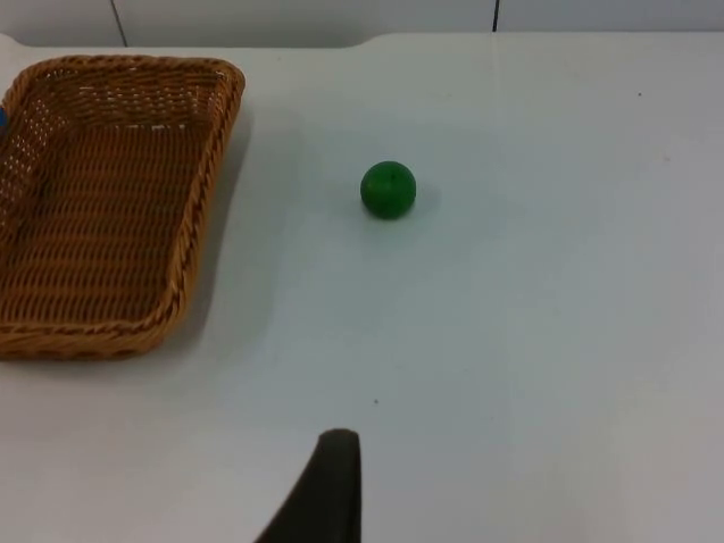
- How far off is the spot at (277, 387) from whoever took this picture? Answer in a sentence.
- The spot at (277, 387) is at a depth of 0.451 metres.
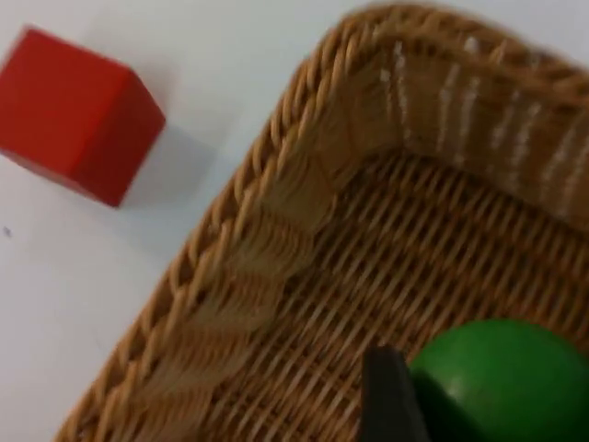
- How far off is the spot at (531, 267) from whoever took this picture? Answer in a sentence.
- The spot at (531, 267) is at a depth of 0.219 metres.
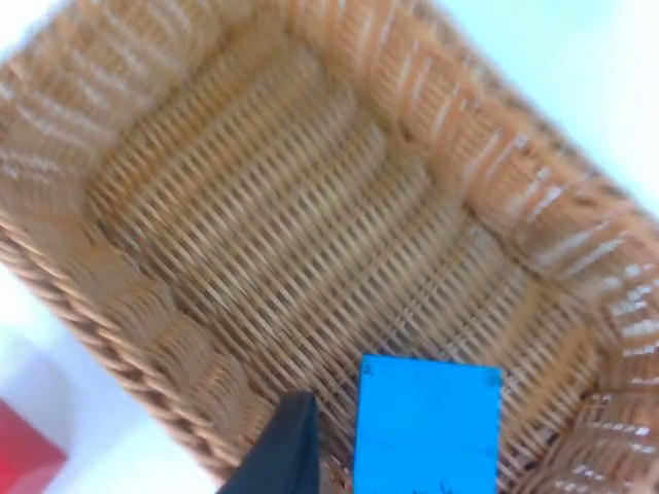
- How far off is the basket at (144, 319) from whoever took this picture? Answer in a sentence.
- The basket at (144, 319) is at a depth of 0.258 metres.
